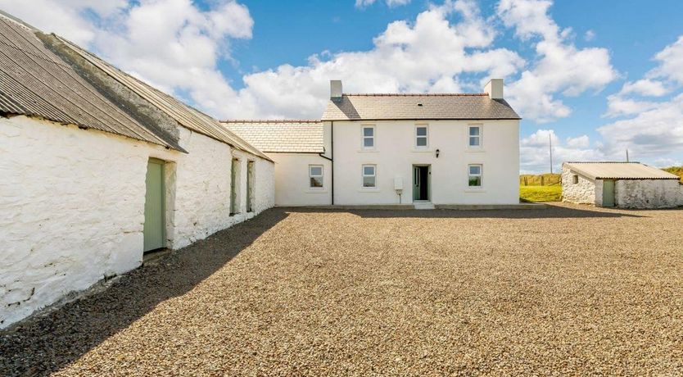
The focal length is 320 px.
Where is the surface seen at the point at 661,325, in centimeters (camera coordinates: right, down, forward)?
(379, 163, 381)

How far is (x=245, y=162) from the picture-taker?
500 inches

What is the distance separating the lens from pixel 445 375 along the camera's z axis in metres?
2.85

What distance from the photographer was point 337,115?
742 inches

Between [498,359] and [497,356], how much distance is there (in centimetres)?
6

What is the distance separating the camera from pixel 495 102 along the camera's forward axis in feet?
64.8

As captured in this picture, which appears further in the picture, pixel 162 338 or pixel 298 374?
pixel 162 338

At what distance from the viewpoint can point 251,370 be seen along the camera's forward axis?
2.95 m

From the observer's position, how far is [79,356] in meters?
3.10

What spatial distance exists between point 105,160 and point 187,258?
2.51 m

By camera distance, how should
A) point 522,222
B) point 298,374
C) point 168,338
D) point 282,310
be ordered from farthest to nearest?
1. point 522,222
2. point 282,310
3. point 168,338
4. point 298,374

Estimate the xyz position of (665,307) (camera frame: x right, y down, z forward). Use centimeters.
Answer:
(440, 162, 436)

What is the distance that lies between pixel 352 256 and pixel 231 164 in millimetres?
6118

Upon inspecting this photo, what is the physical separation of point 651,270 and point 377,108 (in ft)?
50.1

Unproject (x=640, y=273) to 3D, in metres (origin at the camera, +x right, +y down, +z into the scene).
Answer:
(5.57, 1.58, 5.97)

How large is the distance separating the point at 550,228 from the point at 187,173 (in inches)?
455

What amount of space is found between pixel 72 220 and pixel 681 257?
11666 mm

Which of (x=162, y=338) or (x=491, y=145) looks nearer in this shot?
(x=162, y=338)

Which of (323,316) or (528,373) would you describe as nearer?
(528,373)

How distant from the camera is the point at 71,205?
15.0 ft

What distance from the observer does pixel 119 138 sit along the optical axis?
18.4 ft

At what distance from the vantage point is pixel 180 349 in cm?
328

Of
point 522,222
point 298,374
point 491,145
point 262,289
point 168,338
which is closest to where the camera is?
point 298,374
